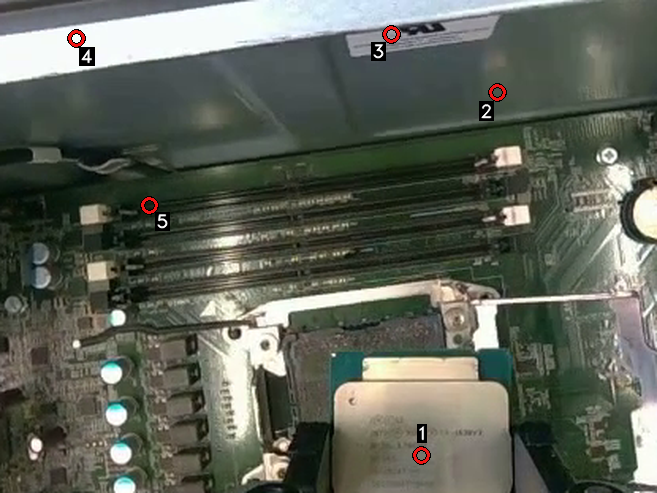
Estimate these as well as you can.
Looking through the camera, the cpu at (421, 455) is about 15 centimeters away.
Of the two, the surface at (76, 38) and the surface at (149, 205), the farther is the surface at (149, 205).
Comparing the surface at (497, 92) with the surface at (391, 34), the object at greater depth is the surface at (497, 92).
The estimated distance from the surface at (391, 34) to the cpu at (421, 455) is 10 centimeters.
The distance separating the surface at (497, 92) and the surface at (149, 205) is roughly 13 centimeters.
